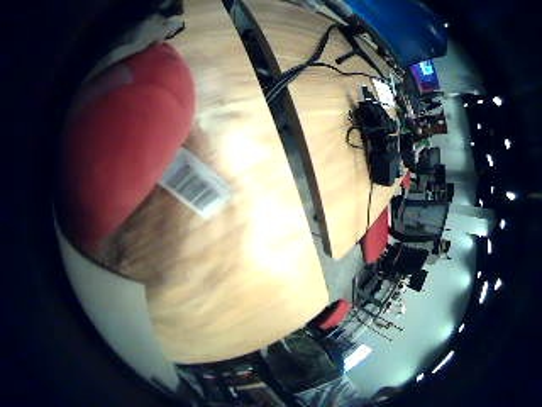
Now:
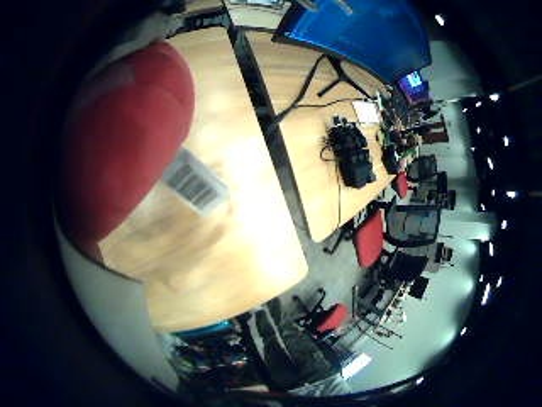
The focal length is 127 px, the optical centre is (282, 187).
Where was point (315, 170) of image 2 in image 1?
[340, 160]
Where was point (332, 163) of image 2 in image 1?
[360, 152]
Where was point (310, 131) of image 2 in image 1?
[332, 103]
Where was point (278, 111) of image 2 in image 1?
[286, 69]
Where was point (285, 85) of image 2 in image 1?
[295, 42]
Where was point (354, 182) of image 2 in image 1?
[388, 178]
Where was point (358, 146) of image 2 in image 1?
[390, 131]
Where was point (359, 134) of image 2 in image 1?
[387, 117]
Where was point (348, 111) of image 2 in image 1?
[369, 87]
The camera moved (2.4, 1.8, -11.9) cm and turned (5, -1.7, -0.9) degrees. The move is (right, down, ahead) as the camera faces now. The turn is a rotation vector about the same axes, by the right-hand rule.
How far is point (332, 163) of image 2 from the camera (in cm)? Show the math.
In image 1: (360, 152)
Lens distortion: too large to triangulate
Depth by eye: about 36.4 cm
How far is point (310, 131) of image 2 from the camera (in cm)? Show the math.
In image 1: (332, 103)
Lens distortion: too large to triangulate
Depth by eye: about 33.0 cm
